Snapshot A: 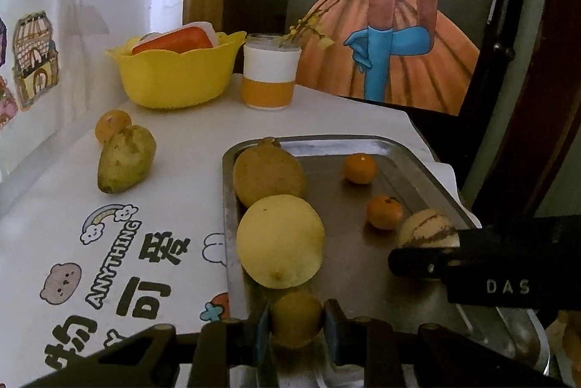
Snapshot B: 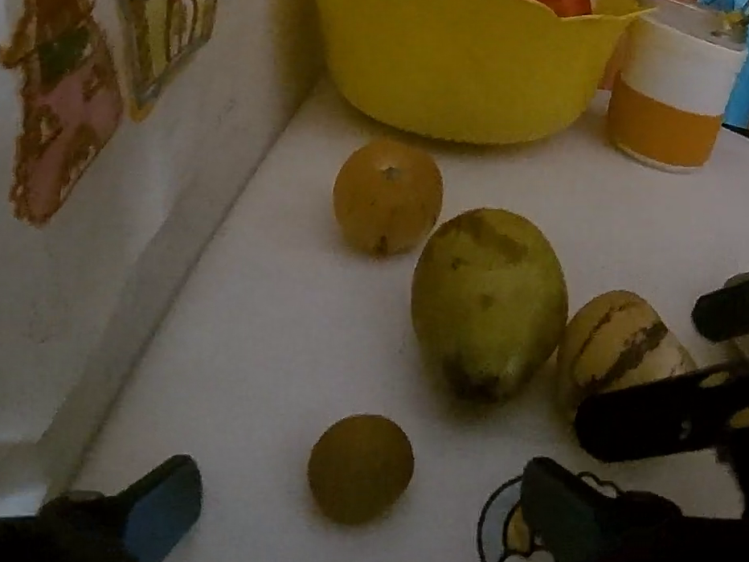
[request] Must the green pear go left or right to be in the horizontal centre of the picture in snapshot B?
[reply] left
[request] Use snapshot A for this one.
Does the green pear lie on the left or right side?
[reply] left
